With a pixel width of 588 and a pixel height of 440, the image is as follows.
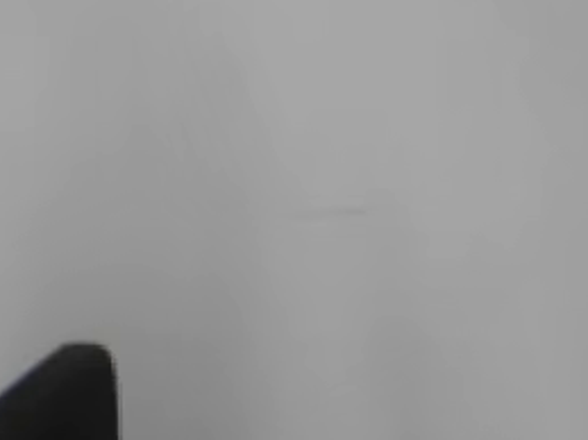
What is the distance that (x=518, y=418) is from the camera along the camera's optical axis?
1.136ft

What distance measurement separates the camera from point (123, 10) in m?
0.464

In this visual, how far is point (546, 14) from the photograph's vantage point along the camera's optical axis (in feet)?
1.445

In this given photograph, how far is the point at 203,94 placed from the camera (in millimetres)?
434

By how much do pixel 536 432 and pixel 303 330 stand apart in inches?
3.22

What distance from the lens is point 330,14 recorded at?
45.2 cm

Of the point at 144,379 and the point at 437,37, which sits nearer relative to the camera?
the point at 144,379

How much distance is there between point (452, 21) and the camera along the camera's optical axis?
17.44 inches

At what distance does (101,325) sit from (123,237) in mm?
34

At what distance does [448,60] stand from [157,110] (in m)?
0.113

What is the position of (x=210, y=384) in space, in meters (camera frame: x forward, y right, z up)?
(0.365, -0.026, -0.051)

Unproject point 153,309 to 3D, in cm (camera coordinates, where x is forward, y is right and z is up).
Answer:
(38.2, -4.5, -2.9)

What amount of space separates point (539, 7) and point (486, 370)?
16.5 cm

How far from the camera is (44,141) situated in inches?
16.82

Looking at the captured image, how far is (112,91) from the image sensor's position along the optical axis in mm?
439

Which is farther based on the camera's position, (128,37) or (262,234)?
(128,37)

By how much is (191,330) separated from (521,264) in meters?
0.111

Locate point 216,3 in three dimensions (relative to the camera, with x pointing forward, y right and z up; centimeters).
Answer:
(46.1, -3.2, 8.9)

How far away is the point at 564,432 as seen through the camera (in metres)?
0.342
